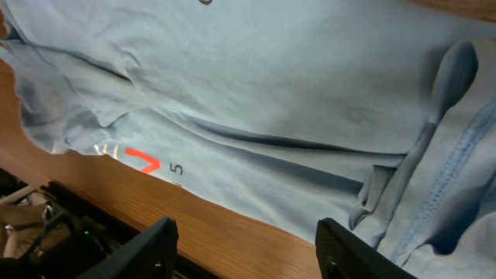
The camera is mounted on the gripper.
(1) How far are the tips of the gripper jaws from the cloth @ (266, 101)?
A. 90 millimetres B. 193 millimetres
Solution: A. 90 millimetres
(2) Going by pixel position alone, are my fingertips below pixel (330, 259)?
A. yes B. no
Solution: B. no
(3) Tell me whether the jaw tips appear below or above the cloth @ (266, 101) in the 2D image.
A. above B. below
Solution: B. below
